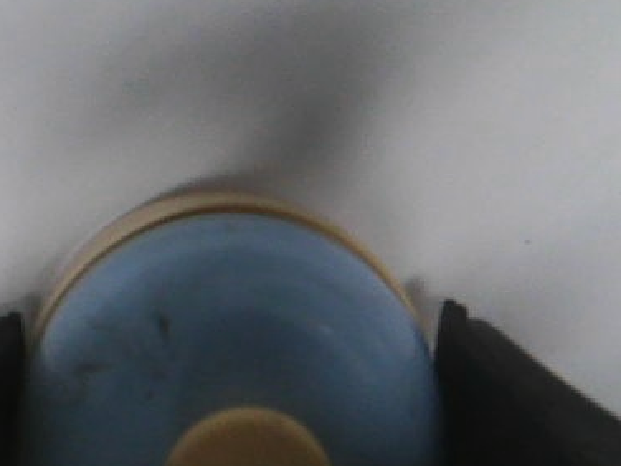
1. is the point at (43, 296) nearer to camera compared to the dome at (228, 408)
No
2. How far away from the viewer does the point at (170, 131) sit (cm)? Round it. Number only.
13
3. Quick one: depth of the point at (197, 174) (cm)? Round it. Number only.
13
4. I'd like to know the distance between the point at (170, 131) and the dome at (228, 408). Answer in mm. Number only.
54
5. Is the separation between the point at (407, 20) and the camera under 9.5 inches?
Yes
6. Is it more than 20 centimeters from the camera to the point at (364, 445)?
No
